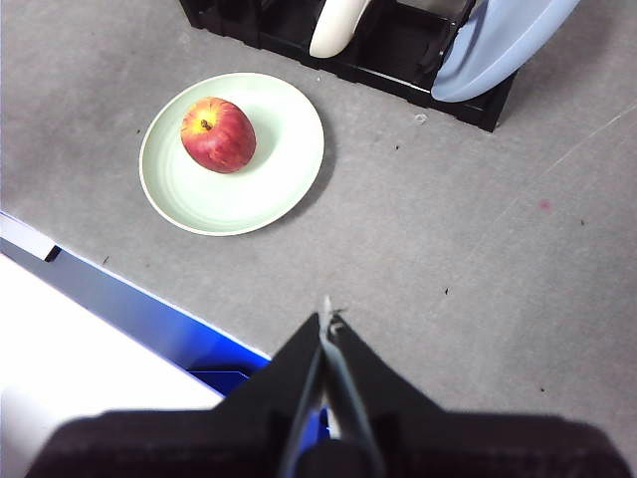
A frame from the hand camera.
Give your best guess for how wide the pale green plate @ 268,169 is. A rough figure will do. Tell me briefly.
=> It measures about 20cm.
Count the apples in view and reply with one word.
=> One
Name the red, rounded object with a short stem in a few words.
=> A red apple
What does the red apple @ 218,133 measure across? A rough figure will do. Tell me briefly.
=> It's about 8cm across.
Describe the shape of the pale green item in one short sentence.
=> The pale green item is round.
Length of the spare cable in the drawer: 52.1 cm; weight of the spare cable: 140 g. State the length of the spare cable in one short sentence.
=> The spare cable is 52.1 cm long.
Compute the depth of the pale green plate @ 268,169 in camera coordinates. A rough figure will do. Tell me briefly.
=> Approximately 49cm.
